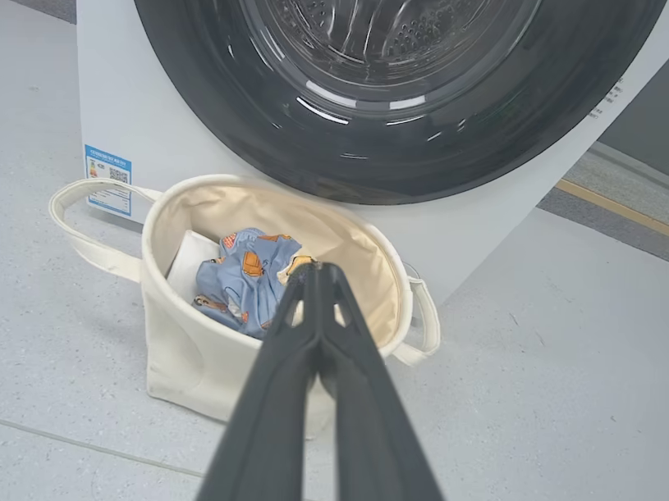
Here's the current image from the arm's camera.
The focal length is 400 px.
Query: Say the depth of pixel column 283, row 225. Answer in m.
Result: Looks like 0.584 m.
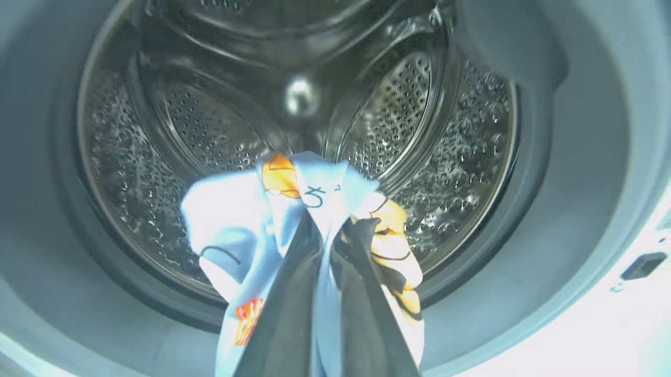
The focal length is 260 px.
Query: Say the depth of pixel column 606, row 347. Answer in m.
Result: Looks like 0.185 m.
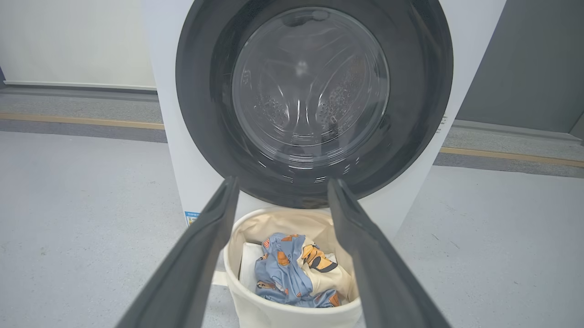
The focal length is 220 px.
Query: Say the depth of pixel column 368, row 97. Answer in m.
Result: Looks like 0.436 m.
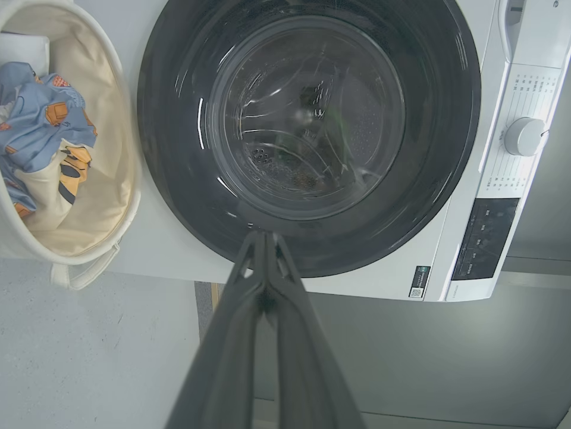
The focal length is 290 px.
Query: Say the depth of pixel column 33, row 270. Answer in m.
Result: Looks like 0.543 m.
